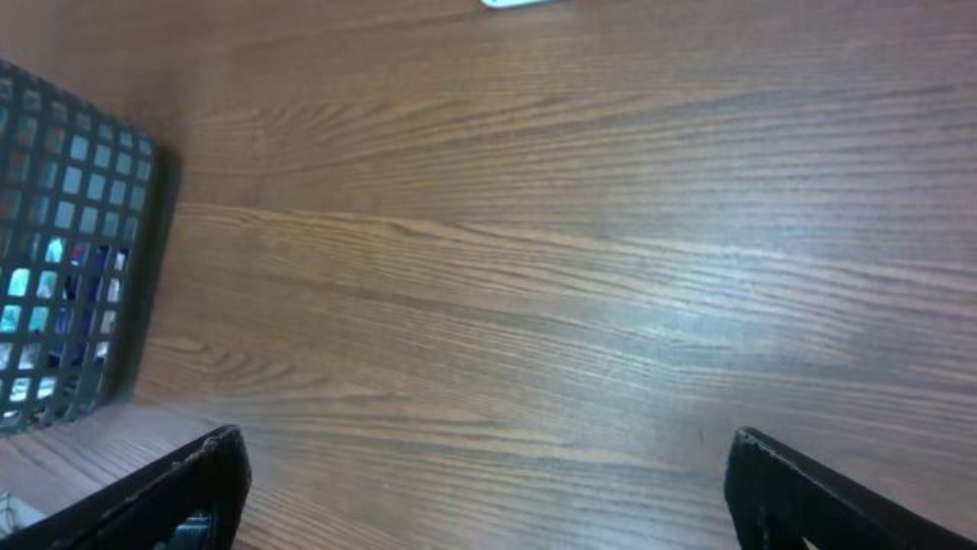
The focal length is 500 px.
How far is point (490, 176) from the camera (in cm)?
45.0
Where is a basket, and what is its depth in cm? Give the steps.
Position in the image: (77, 291)
Edge pixels: (89, 103), (89, 413)
Apparent size = 413 - 103 = 310 px
Real size ≈ 34.9 cm
Distance = focal length · real size / apparent size = 500 · 34.9 / 310 = 56.3 cm
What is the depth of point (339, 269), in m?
0.504
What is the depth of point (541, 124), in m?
0.437
